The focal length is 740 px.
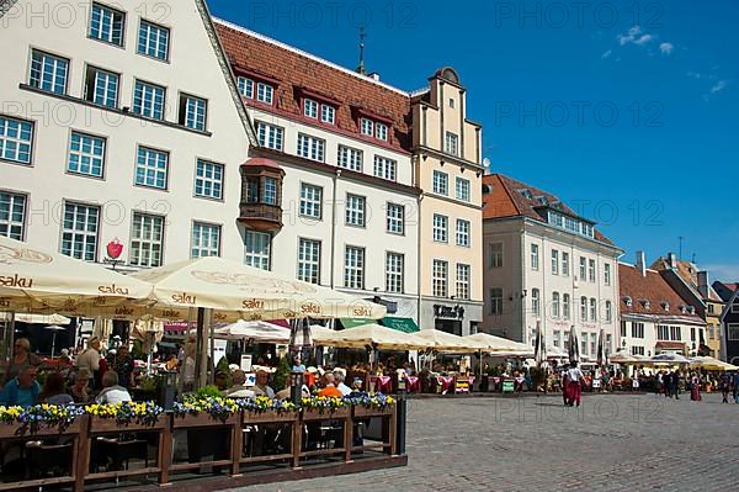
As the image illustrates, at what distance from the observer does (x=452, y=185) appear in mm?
42844

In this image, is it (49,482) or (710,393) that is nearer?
(49,482)

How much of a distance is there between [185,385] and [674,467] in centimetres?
844

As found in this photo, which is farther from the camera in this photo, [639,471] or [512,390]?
[512,390]

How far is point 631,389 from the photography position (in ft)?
145

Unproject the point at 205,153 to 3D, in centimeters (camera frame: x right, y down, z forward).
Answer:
(-691, -388, 3117)

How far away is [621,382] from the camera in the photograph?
4372cm

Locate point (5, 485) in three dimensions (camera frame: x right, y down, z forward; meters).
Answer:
(-3.53, 2.32, 7.18)

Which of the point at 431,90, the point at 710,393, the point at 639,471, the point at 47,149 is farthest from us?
the point at 710,393

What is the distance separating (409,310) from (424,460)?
27.7 metres

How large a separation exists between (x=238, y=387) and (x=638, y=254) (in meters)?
73.0

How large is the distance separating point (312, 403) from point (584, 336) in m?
49.3

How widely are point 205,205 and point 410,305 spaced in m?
13.4

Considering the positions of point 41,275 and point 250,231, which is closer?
point 41,275

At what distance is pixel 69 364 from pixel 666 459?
14.2 metres

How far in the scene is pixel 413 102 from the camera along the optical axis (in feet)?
141

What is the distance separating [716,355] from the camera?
7856cm

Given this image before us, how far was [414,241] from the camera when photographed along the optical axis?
132ft

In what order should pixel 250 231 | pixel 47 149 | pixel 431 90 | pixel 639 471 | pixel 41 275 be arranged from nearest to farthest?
pixel 41 275, pixel 639 471, pixel 47 149, pixel 250 231, pixel 431 90

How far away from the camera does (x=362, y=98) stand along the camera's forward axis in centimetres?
4153

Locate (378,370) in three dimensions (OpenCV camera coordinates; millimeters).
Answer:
(362, 4869, 29016)

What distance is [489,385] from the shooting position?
32.9 meters

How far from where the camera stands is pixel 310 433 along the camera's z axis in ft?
34.2
